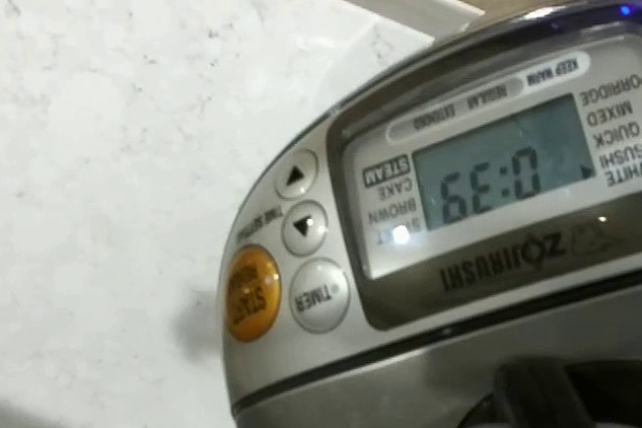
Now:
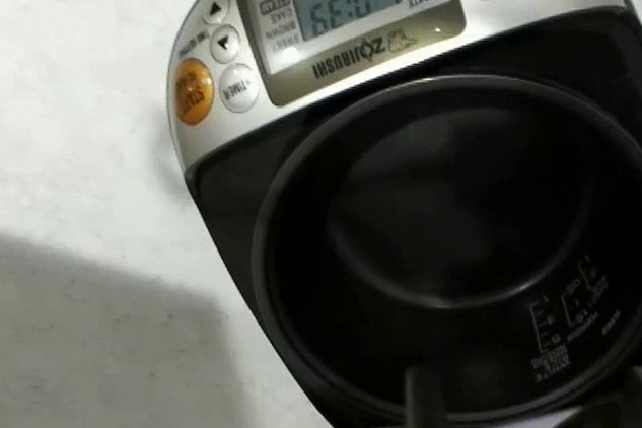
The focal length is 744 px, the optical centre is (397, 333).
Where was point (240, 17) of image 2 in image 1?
[332, 190]
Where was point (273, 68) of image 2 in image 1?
[375, 269]
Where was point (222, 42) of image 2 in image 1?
[301, 224]
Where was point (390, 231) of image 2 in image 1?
out of view
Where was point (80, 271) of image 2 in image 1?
out of view
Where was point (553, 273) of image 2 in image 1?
out of view
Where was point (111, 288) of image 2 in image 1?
out of view
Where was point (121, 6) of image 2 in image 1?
[196, 163]
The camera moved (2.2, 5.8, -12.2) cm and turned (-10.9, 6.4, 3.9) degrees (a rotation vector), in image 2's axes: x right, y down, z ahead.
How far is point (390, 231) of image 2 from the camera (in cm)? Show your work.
Match in image 1: out of view, so can't triangulate
Depth ≈ 47.9 cm
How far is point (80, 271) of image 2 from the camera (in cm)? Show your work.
Match in image 1: out of view, so can't triangulate
Depth ≈ 57.2 cm
